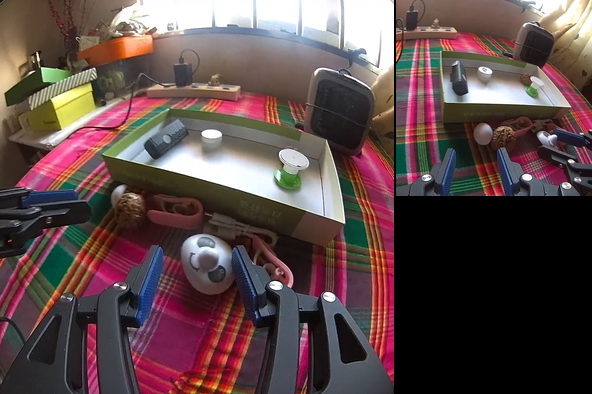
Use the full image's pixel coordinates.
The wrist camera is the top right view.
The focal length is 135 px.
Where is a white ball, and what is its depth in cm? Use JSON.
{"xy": [483, 133], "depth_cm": 14.8}
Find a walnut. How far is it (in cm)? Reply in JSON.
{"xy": [503, 137], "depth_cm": 14.5}
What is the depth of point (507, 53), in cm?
39.0
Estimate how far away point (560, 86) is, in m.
0.362
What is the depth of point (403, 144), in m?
0.137
